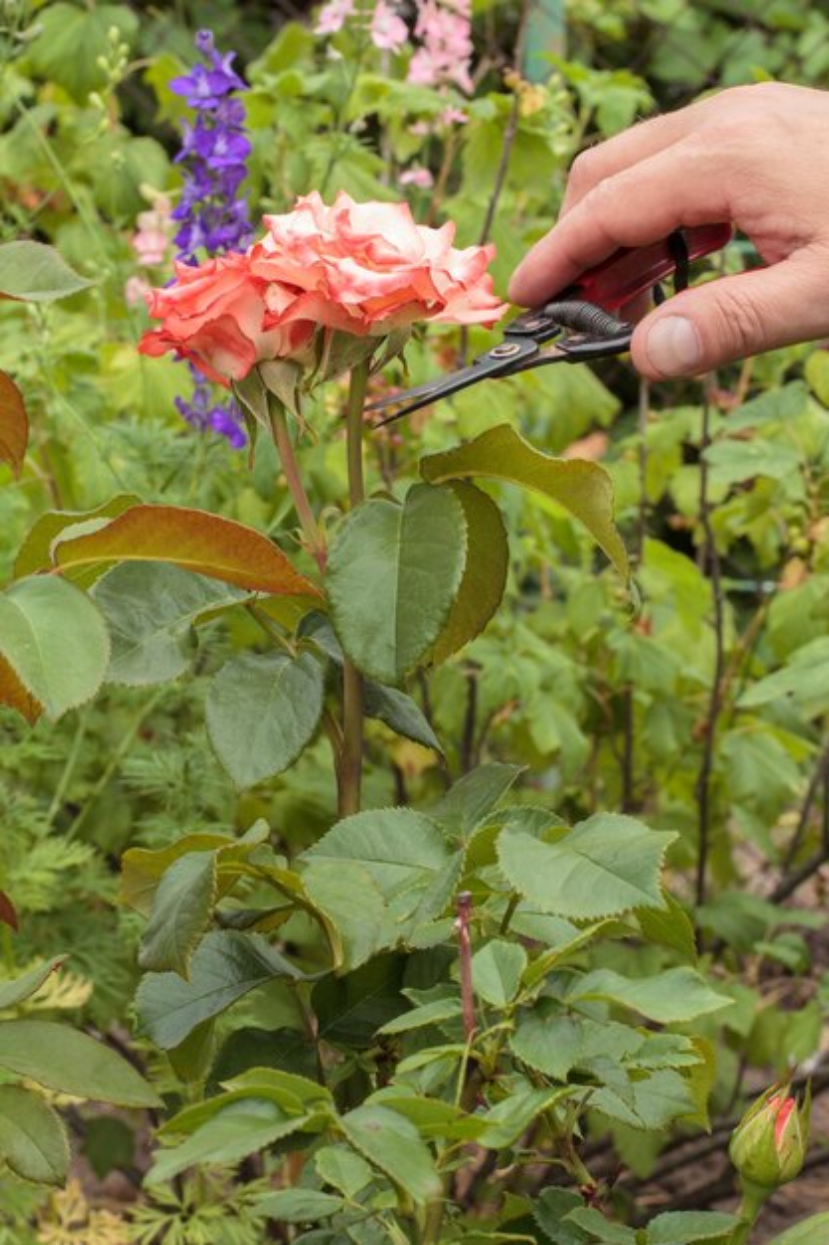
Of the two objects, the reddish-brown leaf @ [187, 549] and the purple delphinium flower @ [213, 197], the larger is the purple delphinium flower.
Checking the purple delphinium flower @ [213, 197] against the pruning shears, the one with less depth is the pruning shears.
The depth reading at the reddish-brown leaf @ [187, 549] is 80.5 cm.
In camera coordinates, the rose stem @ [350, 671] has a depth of 88.0 cm.
